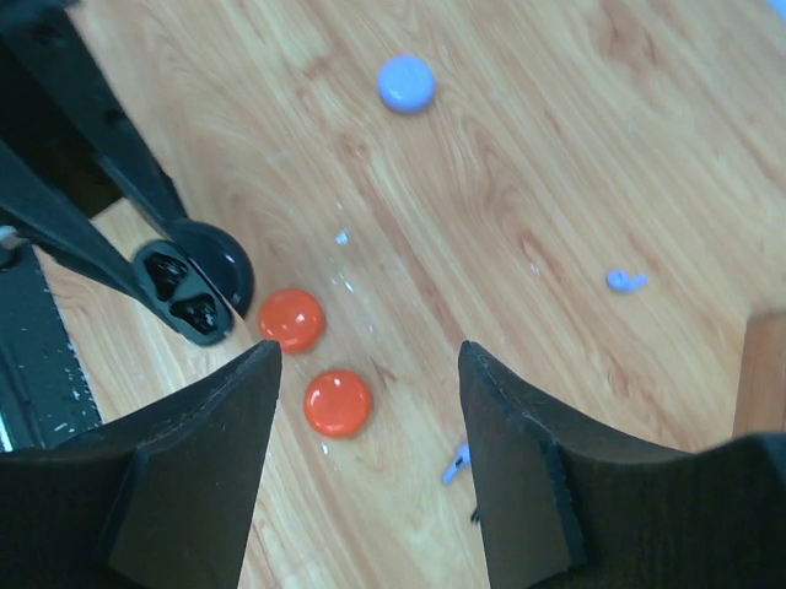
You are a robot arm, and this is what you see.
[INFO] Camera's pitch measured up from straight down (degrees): 14 deg
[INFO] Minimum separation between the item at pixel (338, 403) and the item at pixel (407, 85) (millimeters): 225 mm
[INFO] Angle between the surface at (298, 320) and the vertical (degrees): 85 deg
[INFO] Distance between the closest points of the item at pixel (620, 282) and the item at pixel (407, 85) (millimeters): 207 mm
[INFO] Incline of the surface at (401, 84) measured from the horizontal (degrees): 3 deg
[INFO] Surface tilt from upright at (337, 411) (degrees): 90 deg
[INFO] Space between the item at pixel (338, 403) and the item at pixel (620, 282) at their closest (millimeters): 210 mm
